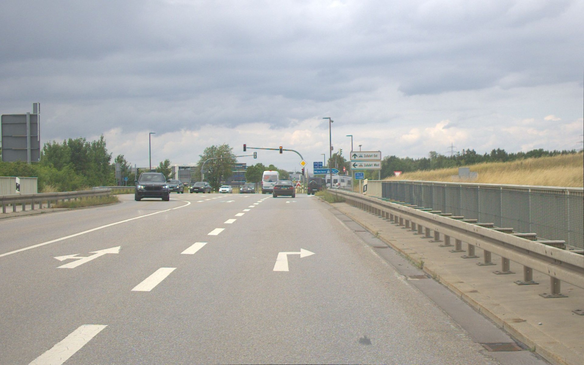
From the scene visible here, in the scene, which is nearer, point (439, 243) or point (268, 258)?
point (268, 258)

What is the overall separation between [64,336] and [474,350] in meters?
3.76

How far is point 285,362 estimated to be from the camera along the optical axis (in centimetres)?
850

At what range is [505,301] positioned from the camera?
11.8 metres

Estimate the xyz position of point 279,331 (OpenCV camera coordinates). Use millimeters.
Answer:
(-107, 1474, 10127)

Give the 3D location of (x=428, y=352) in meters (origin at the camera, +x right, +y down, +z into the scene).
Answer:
(1.18, 1.48, 8.92)

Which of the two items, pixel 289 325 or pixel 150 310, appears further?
pixel 150 310

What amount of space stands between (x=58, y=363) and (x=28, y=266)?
29.8 ft

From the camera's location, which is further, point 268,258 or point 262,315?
point 268,258

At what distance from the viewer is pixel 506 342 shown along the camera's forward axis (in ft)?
31.3

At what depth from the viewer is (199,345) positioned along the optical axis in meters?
9.29

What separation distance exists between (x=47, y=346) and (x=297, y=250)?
12131mm

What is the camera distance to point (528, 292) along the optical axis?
12507 millimetres

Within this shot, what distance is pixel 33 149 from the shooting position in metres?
61.9

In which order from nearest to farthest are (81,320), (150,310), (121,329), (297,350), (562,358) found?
(562,358), (297,350), (121,329), (81,320), (150,310)

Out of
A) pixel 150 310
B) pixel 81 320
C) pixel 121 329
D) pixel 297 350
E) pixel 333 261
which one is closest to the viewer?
pixel 297 350

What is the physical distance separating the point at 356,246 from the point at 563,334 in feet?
43.1

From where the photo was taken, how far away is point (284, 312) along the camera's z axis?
456 inches

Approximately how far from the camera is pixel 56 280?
14.8m

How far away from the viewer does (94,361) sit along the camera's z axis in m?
8.57

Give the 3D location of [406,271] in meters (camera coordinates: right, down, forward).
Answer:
(1.85, 1.45, 16.52)

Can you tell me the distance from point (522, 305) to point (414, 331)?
1.89m

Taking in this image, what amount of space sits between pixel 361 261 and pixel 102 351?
9.98 metres
